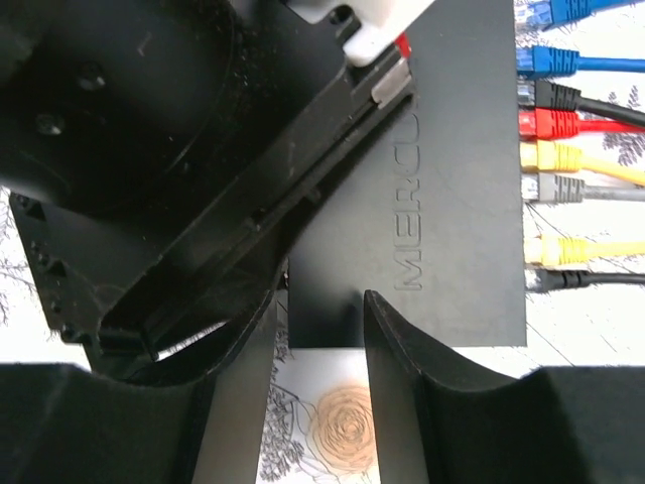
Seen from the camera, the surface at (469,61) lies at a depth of 17 cm.
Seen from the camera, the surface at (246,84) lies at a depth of 7 cm.
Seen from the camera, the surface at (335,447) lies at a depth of 18 cm.
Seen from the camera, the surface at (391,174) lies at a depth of 17 cm.
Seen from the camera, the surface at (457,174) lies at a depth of 17 cm.
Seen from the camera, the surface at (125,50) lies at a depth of 5 cm.
